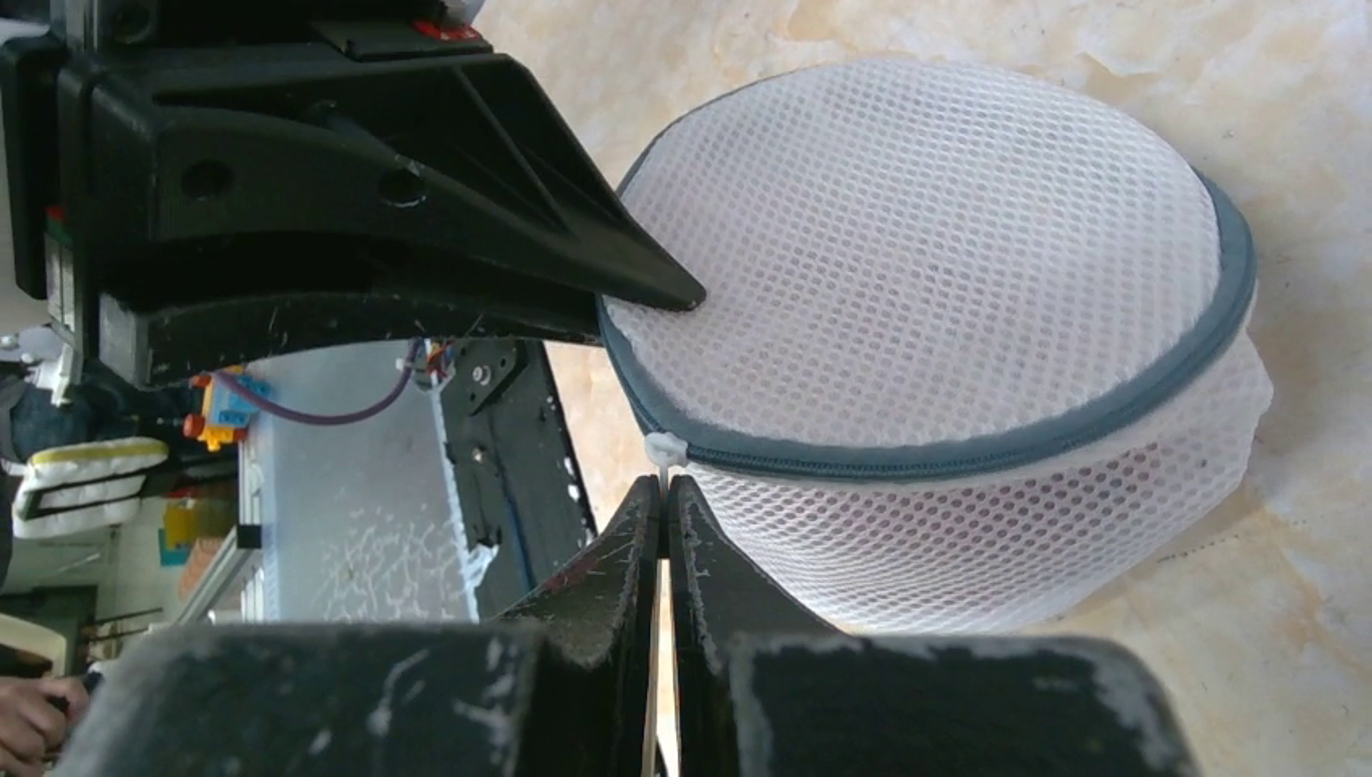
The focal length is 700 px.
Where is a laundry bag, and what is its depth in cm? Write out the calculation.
Location: (955, 387)
Endpoints: (623, 382), (1251, 305)
Size in pixels = sqrt((1251 - 623)^2 + (382 - 305)^2) = 633 px
Physical size: about 13.6 cm
Distance = focal length * physical size / size in pixels = 700 * 13.6 / 633 = 15.0 cm
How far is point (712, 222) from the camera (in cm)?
19.0
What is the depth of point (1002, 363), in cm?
14.8
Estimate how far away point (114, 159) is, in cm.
10.5
